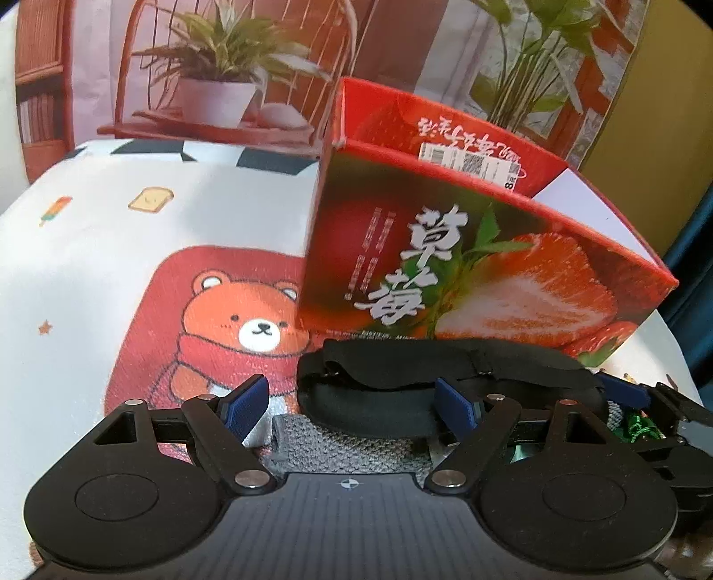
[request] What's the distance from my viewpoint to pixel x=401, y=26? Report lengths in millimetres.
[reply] Roughly 382 mm from the viewpoint.
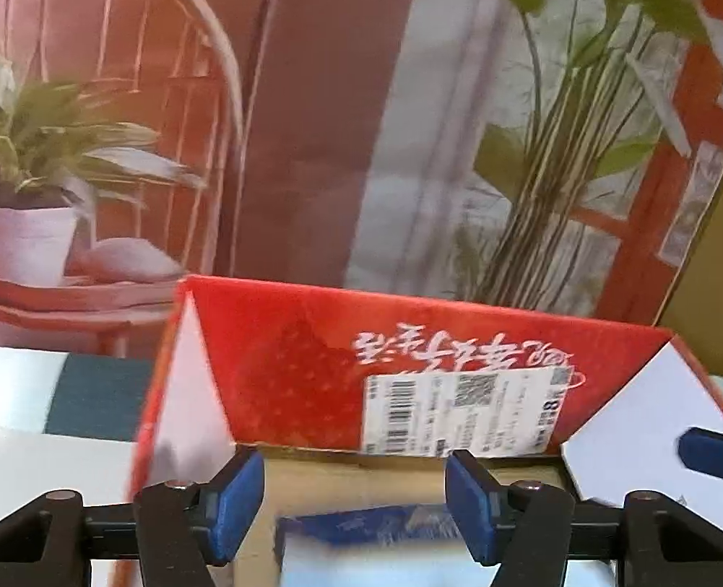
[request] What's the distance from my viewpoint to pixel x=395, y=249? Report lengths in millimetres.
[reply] Roughly 509 mm from the viewpoint.
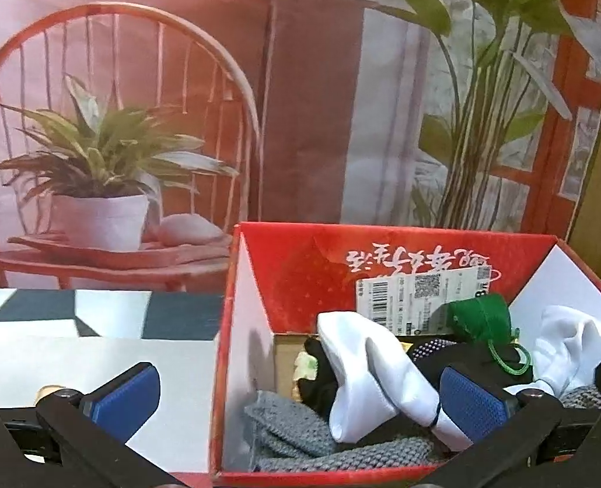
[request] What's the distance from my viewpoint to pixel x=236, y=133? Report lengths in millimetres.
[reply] Roughly 517 mm from the viewpoint.
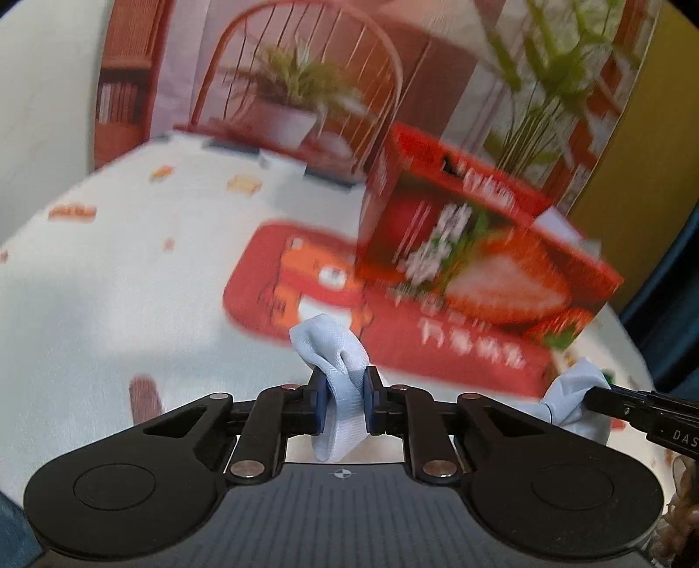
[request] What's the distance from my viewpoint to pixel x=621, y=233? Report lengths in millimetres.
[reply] Roughly 588 mm from the viewpoint.
